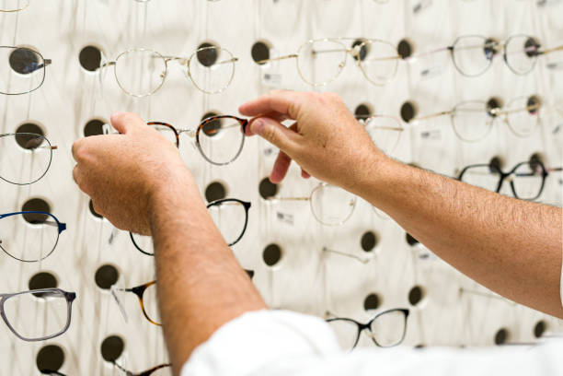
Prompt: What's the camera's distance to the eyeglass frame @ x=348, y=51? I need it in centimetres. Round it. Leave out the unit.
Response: 65

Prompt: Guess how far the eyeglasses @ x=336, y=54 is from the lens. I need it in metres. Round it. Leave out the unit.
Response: 0.66

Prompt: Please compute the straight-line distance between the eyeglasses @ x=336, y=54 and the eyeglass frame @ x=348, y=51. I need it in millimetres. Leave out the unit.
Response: 15

